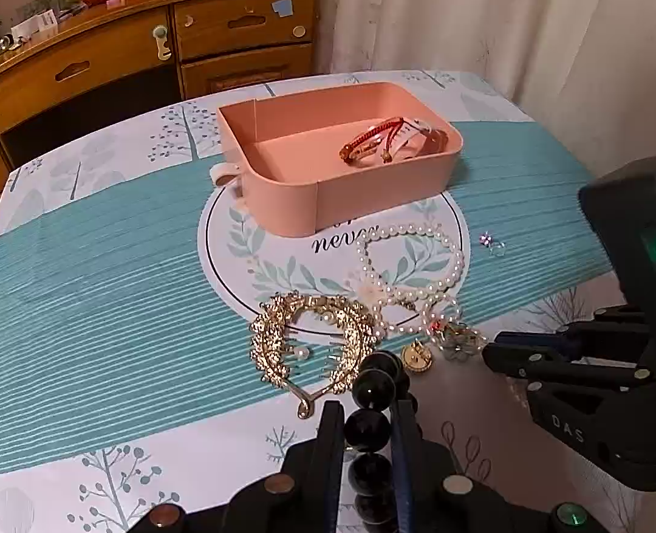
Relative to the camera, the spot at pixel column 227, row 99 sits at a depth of 15.5 in.
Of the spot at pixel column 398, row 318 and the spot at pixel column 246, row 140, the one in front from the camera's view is the spot at pixel column 398, row 318.
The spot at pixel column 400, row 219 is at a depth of 11.2 in.
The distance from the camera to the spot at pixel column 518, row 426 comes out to 7.4 in.
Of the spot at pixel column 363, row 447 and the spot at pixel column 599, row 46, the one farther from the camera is the spot at pixel column 599, row 46.
